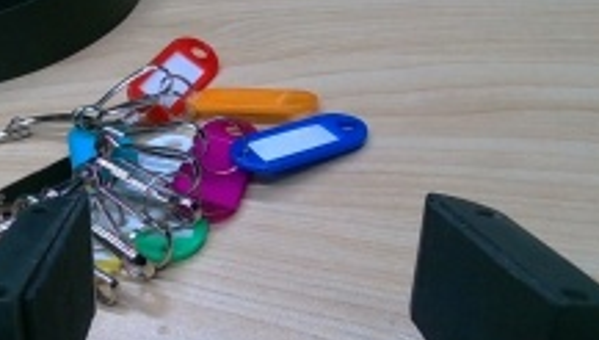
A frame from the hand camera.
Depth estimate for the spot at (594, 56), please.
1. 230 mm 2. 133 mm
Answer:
1
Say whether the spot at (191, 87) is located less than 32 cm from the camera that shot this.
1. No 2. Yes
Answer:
2
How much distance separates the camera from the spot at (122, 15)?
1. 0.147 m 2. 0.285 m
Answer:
2
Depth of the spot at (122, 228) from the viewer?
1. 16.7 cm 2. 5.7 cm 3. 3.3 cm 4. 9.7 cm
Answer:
1
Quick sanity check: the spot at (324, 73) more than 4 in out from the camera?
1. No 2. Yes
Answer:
2
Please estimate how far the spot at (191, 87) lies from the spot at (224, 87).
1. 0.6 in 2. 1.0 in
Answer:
1
